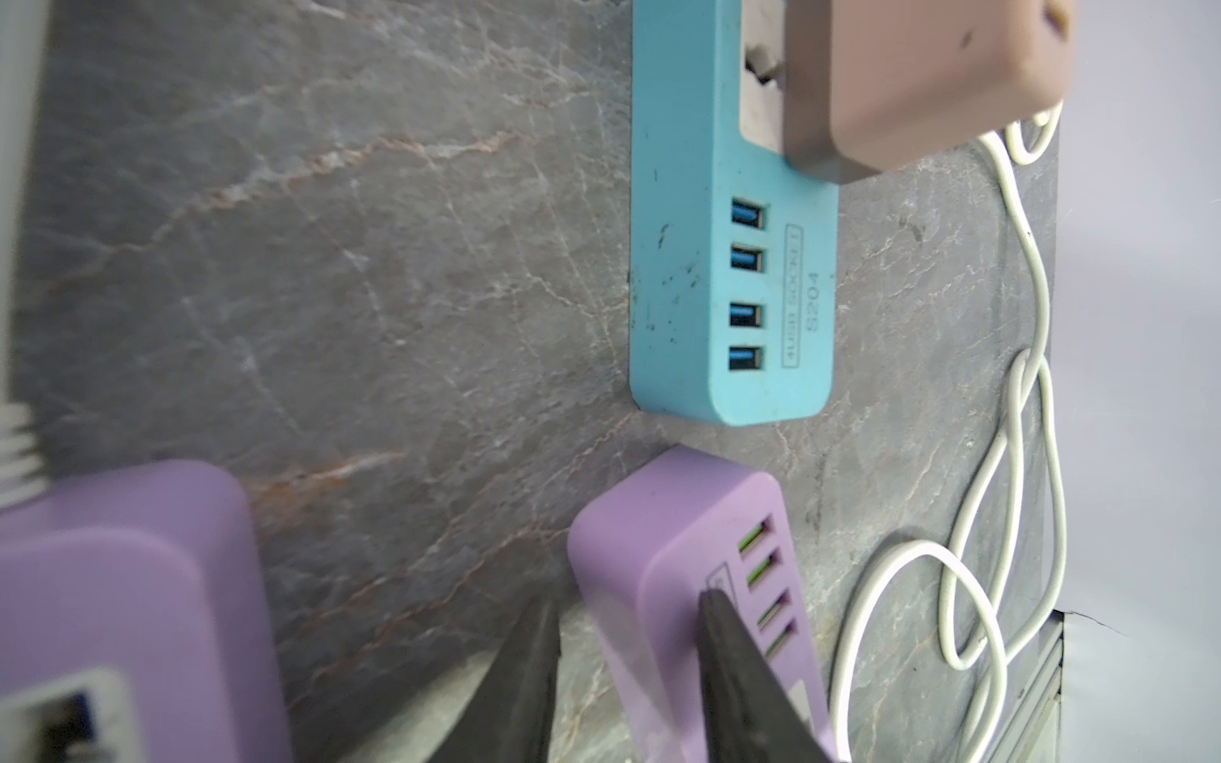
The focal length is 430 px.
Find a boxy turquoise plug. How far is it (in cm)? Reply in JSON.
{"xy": [735, 224], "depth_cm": 10.2}
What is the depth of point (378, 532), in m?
0.087
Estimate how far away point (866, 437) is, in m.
0.196
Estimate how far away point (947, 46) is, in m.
0.075
